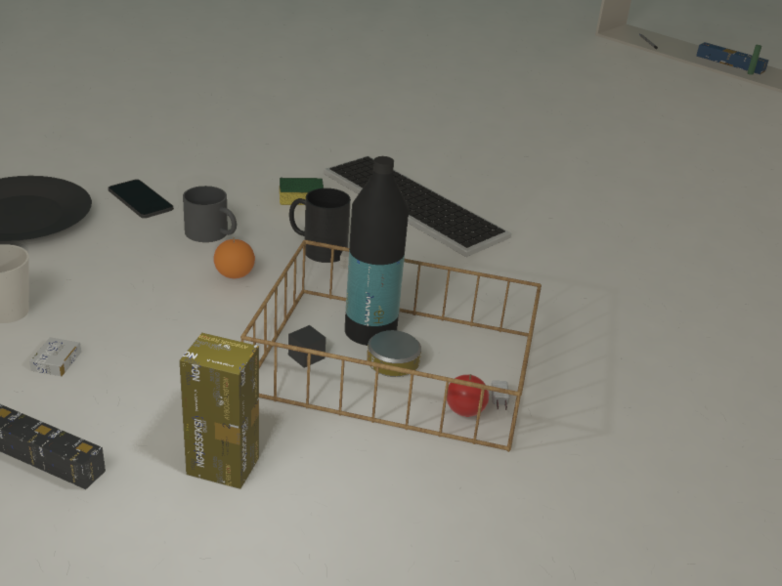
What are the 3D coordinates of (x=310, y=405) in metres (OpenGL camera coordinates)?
(-0.119, -0.166, -1.354)

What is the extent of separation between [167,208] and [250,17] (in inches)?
51.91

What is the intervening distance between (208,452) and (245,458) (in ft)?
0.16

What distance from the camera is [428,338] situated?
1.53m

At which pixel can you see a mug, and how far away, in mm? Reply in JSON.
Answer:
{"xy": [324, 222], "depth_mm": 1662}

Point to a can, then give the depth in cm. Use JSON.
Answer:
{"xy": [394, 352], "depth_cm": 143.3}

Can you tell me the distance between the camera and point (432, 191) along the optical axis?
6.398 ft

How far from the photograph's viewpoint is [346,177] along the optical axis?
6.495 feet

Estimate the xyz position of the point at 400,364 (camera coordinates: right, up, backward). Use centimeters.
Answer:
(1.4, -11.1, -142.0)

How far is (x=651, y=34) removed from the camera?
10.093 feet

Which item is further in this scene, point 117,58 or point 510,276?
point 117,58

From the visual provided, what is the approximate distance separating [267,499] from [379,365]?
23.8cm

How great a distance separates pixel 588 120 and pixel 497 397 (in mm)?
1238

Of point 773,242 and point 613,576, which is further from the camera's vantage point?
point 773,242

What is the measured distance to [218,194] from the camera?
176.2 centimetres

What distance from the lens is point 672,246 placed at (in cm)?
186.4

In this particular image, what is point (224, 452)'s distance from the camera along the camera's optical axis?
1.18 meters

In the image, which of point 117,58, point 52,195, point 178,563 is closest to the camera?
point 178,563

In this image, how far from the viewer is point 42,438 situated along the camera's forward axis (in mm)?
1201
